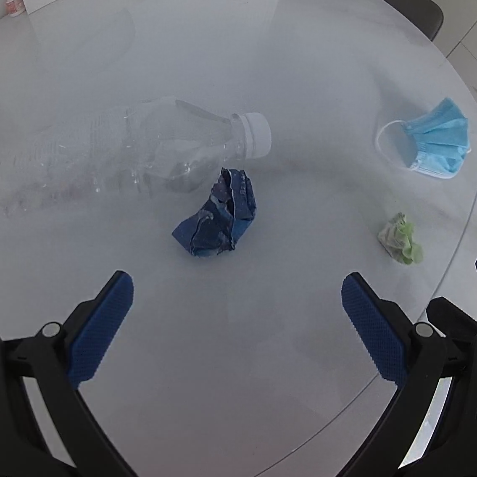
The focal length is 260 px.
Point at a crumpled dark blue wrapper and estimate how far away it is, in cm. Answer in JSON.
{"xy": [218, 218], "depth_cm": 15.7}
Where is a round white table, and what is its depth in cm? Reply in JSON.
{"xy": [283, 58], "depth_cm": 25.6}
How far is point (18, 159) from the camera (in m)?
0.17
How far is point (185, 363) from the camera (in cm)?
14.6
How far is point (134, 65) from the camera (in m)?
0.22
